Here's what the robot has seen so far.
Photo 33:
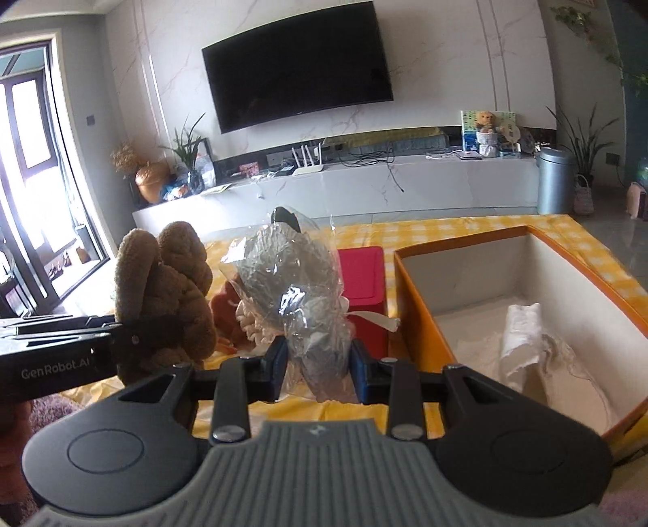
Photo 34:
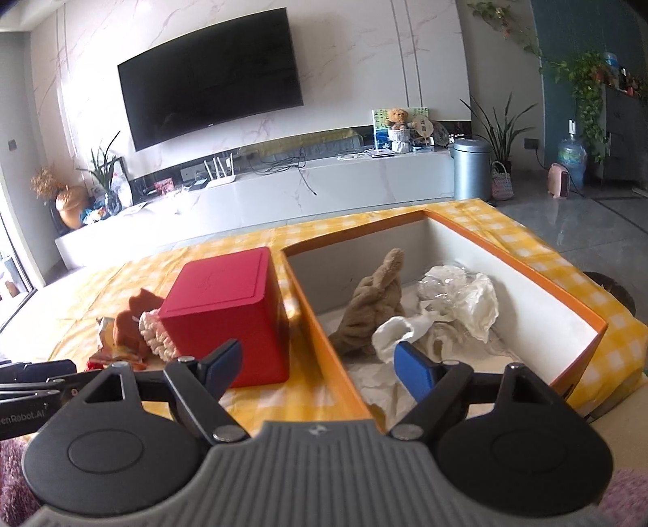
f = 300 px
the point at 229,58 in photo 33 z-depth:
1.5 m
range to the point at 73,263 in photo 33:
2.4 m
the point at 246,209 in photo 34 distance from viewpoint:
1.8 m
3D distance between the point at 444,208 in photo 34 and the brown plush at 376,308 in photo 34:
0.5 m
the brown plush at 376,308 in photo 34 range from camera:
0.3 m
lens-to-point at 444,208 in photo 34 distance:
0.6 m
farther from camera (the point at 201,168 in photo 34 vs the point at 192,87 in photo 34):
The point at 201,168 in photo 34
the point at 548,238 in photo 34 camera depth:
1.2 m
